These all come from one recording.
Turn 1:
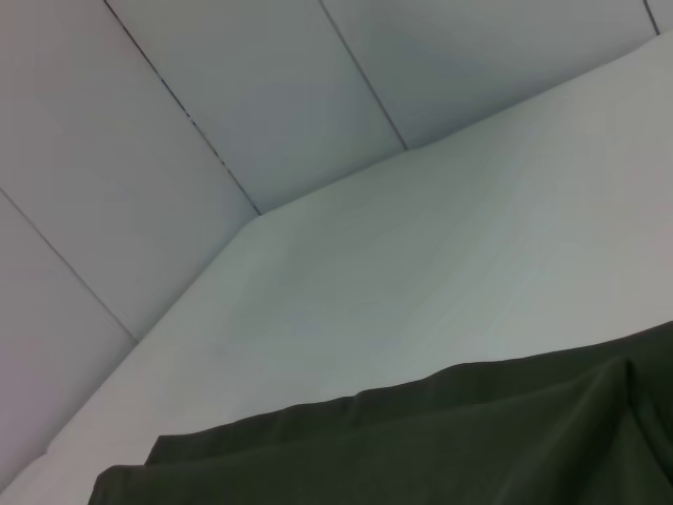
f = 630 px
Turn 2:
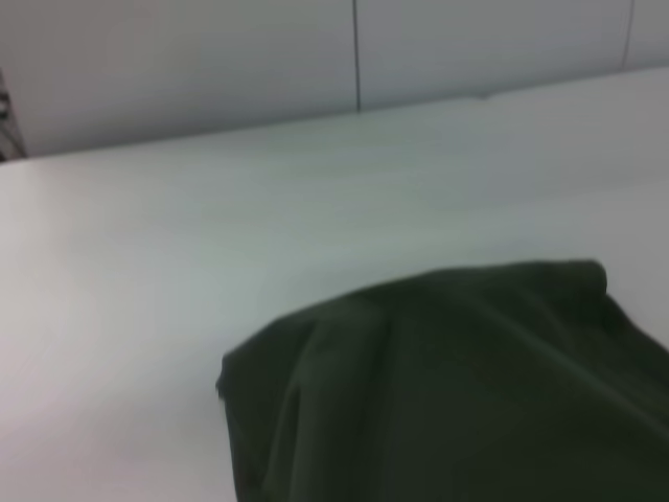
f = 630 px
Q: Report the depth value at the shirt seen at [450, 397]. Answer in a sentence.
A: The camera is 32.3 cm from the shirt seen at [450, 397].
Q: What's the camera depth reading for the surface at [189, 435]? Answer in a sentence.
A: It's roughly 32.1 cm from the lens.
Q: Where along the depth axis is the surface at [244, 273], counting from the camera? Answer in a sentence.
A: It's roughly 45.9 cm from the lens.
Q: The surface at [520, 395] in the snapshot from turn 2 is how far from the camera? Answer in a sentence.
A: The surface at [520, 395] in the snapshot from turn 2 sits about 32.1 cm away.
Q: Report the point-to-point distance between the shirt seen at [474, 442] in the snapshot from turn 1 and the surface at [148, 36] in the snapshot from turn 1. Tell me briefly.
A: About 100.6 cm.
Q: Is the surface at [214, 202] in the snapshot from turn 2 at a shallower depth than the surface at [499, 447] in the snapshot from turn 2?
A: No.
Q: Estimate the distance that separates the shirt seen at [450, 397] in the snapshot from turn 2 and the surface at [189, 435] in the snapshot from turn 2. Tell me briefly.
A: Around 13.3 cm, point to point.
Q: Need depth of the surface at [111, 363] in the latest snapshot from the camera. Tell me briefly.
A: Around 37.6 cm.
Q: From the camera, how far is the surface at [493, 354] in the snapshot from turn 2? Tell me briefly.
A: About 34.8 cm from the camera.
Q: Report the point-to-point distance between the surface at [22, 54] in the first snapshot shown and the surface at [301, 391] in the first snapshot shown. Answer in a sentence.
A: My estimate is 76.3 cm.
